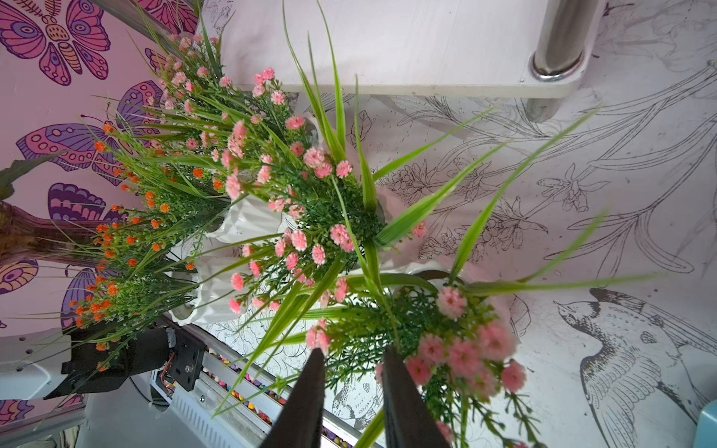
TCP approach offset of the white pot at x=250, y=220 (inches) ... 9
the white pot at x=250, y=220 left-right relation to gripper ... left
